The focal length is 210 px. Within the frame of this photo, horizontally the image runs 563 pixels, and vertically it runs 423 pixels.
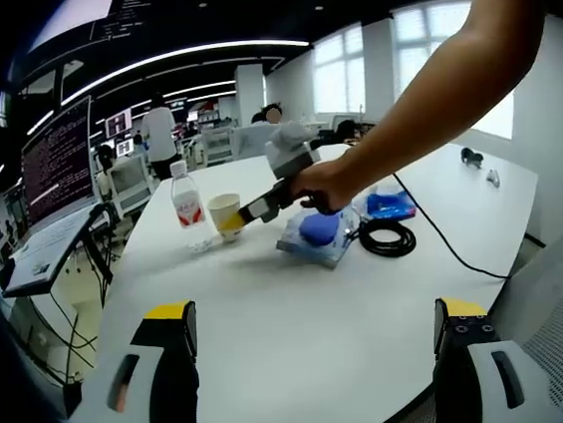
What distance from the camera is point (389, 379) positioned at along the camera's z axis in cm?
14.5

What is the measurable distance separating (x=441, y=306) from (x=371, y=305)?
7.15 inches

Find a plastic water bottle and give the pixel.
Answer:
(185,197)

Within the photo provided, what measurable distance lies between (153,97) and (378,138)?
296.6 centimetres

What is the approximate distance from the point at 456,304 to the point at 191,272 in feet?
1.24

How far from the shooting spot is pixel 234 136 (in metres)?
1.64

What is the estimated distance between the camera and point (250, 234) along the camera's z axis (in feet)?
1.45

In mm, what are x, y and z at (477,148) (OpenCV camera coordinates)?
(2079, -710, 1454)

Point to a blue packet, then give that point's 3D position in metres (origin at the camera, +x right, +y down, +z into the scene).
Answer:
(390, 205), at (0.250, -0.016, 0.443)

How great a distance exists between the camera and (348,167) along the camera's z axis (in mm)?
254

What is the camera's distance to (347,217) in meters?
0.44

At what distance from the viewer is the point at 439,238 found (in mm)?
330

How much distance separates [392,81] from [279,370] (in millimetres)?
3305

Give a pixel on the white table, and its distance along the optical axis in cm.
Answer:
(297,317), 24.6 cm

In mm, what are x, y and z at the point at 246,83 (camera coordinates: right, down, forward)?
(-1063, -3511, 5022)

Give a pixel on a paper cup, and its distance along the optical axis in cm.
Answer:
(224, 211), 38.4 cm

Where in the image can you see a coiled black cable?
[388, 237]

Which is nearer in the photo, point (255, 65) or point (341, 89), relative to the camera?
point (341, 89)

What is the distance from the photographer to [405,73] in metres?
2.02

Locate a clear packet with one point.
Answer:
(317,236)

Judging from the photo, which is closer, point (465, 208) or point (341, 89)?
point (465, 208)

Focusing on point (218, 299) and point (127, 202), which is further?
point (127, 202)

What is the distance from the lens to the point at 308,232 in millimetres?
398
